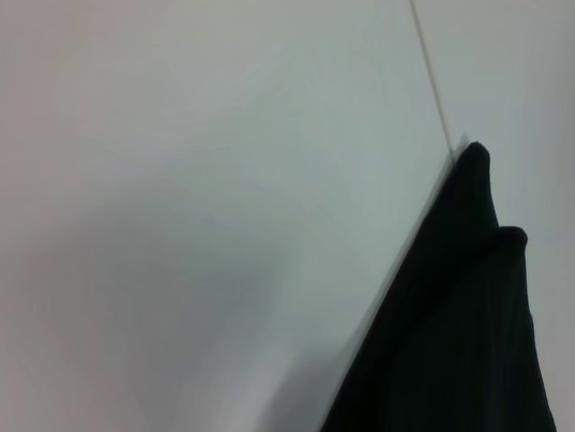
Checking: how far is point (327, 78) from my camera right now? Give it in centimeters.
22.6
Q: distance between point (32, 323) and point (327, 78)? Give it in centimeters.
13.8
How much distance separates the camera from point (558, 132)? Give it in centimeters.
54.7
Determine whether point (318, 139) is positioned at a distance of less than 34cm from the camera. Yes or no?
Yes.
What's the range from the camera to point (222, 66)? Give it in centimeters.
17.7
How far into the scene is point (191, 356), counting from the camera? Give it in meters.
0.156
